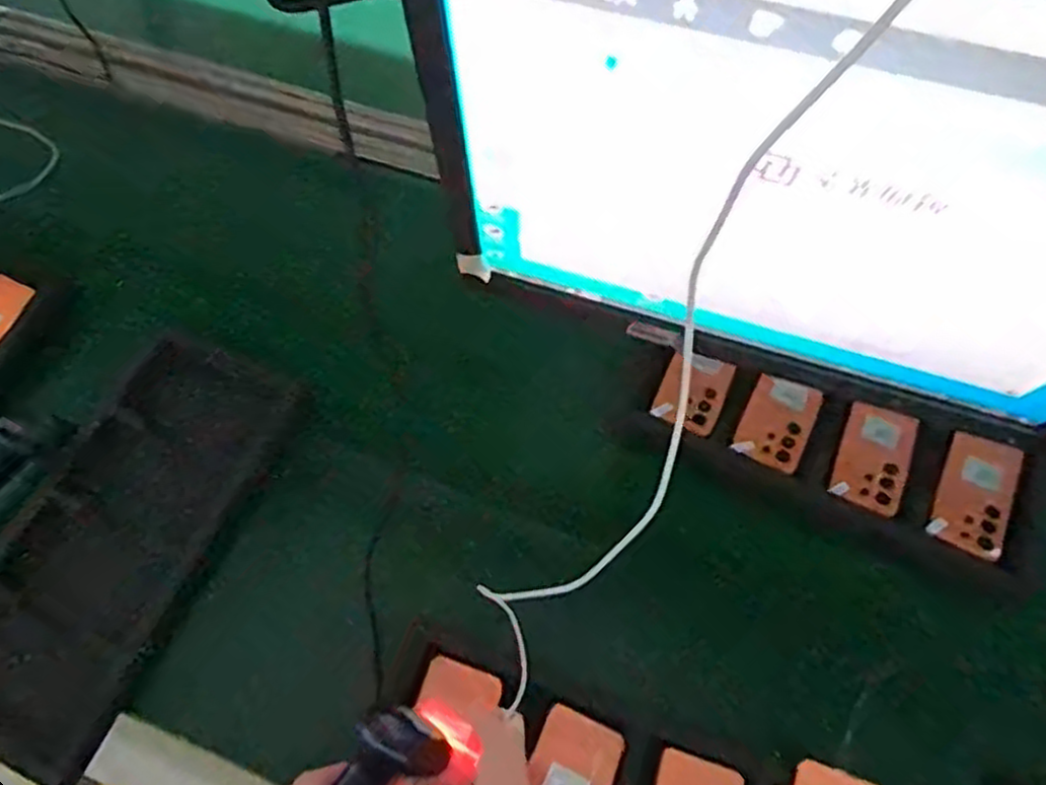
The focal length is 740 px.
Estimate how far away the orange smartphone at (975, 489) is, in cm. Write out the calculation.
Edges: (991, 440), (960, 551)
Actual span parallel to the image plane ≈ 13.5 cm
Span in pixels = √((991 - 960)² + (551 - 440)²) = 115 px
Depth = focal length × actual span / span in pixels = 740 × 13.5 / 115 = 86.9 cm
